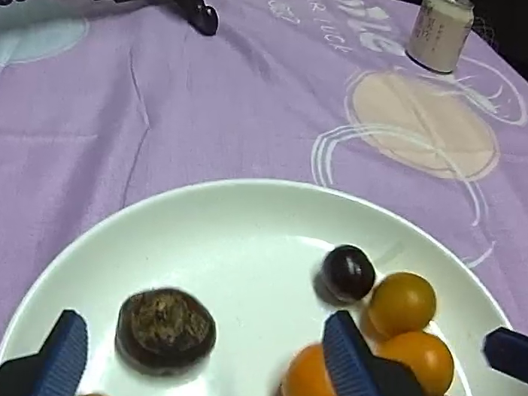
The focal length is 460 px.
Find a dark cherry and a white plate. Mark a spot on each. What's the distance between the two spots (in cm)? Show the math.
Dark cherry: pixel (347, 272), depth ≈ 22.5 cm
White plate: pixel (263, 268), depth ≈ 24.5 cm
Gap across the image ≈ 4.0 cm
Depth gap = 24.5 - 22.5 = 2.0 cm
Total distance = sqrt(gap across the image^2 + depth gap^2) = sqrt(4.0^2 + 2.0^2) = 4.5 cm
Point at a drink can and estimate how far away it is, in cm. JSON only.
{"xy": [447, 14], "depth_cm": 42.8}
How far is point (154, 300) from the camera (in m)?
0.20
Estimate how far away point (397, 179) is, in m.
0.33
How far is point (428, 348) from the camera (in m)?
0.19
